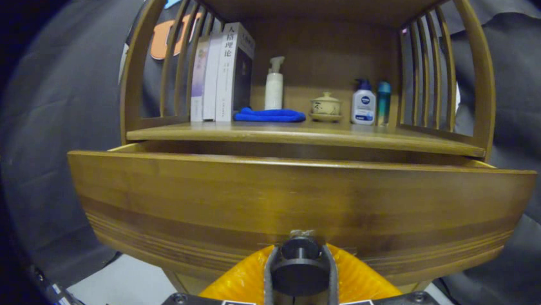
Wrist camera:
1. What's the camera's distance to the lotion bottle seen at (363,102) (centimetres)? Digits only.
48.8
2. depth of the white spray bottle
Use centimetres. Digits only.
51.1
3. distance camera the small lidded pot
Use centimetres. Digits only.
47.0
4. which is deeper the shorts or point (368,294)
not in this picture
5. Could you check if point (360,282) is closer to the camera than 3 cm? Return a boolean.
false
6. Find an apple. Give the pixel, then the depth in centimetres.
no apple visible
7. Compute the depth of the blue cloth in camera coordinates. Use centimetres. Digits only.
42.9
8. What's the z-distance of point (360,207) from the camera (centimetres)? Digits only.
12.3
